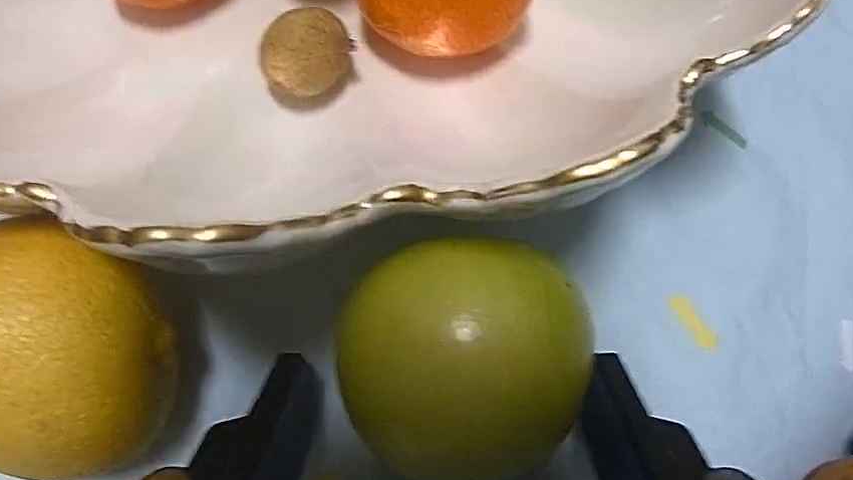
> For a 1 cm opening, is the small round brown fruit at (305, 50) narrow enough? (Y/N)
N
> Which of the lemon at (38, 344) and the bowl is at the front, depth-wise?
the lemon
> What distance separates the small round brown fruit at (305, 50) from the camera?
13.7 cm
